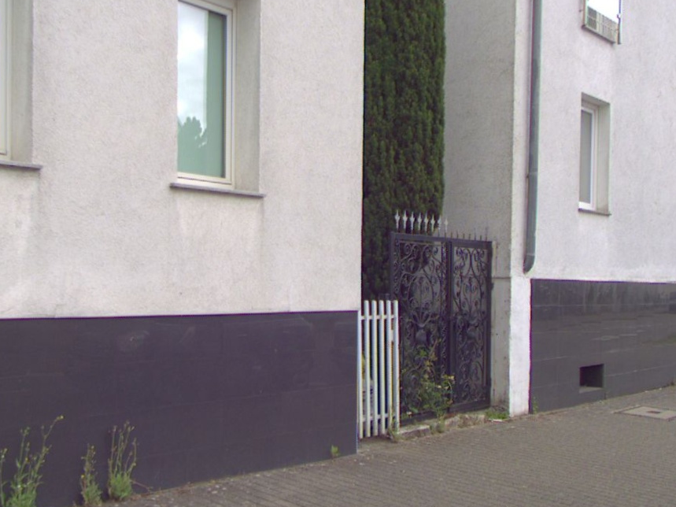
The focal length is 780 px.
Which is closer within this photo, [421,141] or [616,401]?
[421,141]

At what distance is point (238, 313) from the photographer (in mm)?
5512

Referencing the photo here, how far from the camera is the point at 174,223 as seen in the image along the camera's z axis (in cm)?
512

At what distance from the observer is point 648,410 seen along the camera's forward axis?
31.8 feet

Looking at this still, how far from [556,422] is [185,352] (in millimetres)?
4751

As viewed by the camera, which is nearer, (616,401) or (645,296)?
(616,401)

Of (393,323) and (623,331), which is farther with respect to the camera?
(623,331)

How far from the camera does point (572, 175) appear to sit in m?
9.86

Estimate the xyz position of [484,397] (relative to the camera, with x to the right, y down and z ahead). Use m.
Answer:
(1.56, 1.51, 8.77)

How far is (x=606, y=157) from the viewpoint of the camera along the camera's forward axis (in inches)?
427

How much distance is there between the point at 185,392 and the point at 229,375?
412 mm

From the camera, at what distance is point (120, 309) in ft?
15.6

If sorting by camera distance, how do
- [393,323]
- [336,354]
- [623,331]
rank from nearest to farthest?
[336,354], [393,323], [623,331]

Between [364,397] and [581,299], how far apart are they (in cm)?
413

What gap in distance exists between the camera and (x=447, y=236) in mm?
8178

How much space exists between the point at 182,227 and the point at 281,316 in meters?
1.12

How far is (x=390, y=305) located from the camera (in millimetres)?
7187

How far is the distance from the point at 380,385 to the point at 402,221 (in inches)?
65.4

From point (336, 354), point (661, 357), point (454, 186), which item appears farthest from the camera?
point (661, 357)

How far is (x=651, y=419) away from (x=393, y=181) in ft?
12.6

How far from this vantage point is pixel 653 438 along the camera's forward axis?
307 inches

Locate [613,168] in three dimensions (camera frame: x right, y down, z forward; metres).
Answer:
(3.49, -1.03, 10.78)

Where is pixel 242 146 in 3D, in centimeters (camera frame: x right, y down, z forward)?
(-72, -77, 588)
